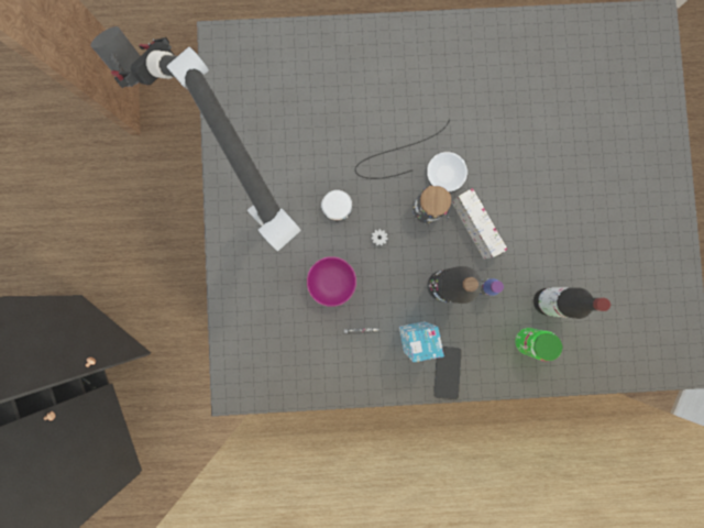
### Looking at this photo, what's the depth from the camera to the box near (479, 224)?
1.26 metres

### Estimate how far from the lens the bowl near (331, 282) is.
1.33 metres

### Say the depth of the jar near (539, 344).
1.19 metres

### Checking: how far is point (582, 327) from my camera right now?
1.34 metres

